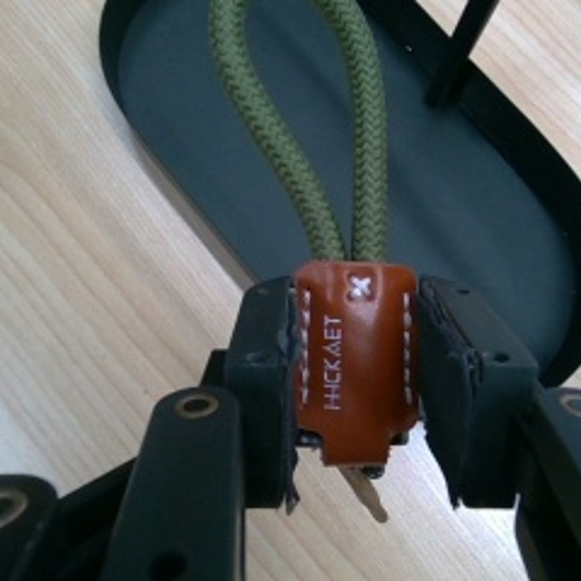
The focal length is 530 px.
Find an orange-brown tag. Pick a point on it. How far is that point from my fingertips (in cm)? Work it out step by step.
Where the fingertips would meet: pixel (353, 320), depth ≈ 11.2 cm
Orange-brown tag: pixel (357, 393), depth ≈ 9.7 cm
Ahead = object depth - fingertip depth = 9.7 - 11.2 = -1.5 cm
Right of the fingertips ≈ 0.0 cm
Down from the fingertips ≈ 1.2 cm
Total distance = √(ahead² + right² + down²) = √((-1.5)² + 0.0² + 1.2²) = 1.9 cm
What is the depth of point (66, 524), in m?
0.061
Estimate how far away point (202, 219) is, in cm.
26.9
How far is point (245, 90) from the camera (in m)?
0.099
